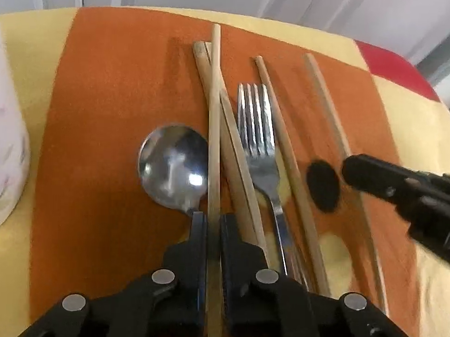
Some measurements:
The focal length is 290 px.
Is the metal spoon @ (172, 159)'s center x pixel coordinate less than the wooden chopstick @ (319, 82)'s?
yes
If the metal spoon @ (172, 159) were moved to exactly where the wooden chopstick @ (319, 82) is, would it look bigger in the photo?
no
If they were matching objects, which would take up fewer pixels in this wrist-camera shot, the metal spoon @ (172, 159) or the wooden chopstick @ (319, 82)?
the wooden chopstick
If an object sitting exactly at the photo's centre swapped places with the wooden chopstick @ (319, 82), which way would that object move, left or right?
right
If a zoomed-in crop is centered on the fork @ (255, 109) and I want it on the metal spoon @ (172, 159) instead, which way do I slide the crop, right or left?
left
